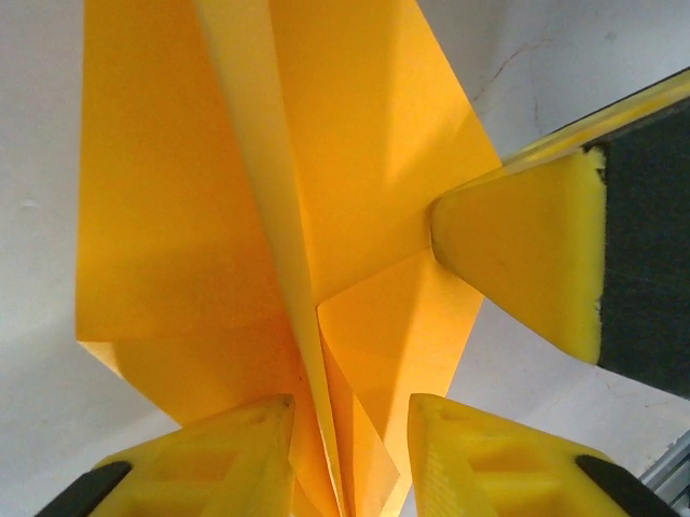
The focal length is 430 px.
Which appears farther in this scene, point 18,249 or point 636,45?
point 636,45

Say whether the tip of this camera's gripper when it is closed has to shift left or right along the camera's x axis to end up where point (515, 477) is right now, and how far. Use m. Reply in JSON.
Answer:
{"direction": "right", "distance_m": 0.022}

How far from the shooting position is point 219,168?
0.303 feet

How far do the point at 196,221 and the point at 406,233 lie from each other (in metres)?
0.054

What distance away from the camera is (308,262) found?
10.8 cm

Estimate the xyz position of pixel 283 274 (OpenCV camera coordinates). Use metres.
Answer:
(-0.015, 0.004, 0.104)

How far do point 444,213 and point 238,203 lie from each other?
0.048 meters

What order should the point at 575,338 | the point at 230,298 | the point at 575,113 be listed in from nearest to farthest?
the point at 575,338
the point at 230,298
the point at 575,113

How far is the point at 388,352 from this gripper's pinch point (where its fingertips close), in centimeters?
2.7

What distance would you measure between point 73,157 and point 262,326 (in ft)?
0.175

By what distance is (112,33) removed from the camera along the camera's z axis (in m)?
0.079

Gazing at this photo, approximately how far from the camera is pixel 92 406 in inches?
3.71

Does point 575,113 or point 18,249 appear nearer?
point 18,249

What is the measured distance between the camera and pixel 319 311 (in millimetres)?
111

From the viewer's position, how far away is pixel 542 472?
0.060 metres

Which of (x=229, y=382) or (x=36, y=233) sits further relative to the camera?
(x=229, y=382)

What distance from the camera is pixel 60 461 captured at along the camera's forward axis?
94 millimetres

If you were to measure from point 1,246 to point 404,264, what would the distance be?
0.090m

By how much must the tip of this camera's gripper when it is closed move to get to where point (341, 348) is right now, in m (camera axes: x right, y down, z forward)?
(-0.003, -0.011, 0.019)

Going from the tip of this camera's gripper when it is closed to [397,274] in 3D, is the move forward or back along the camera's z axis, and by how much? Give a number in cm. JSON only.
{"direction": "forward", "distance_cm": 2.3}

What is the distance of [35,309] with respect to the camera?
0.085 metres

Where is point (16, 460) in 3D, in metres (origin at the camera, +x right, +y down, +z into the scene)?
(-0.070, 0.043, 0.090)

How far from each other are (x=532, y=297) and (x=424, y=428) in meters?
0.030

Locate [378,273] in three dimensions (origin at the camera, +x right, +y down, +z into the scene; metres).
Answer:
(0.009, 0.004, 0.116)

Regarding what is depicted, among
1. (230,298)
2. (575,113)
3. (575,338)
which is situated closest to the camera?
(575,338)

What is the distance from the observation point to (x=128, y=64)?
8.2 centimetres

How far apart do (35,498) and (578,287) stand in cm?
11.9
